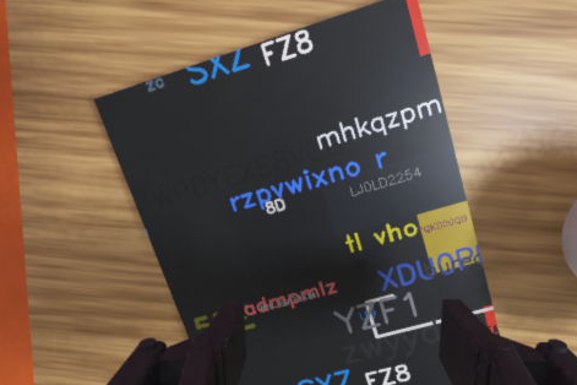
Getting the fingertips onto the book requires moving zero inches to the left, one inch up and two inches forward.
To point right at the surface at x=484, y=227, the image-frame shift for the gripper is up.
To center on the surface at x=484, y=227, the arm must translate right.
The side offset from the fingertips to the surface at x=489, y=324 works out to three inches to the right.
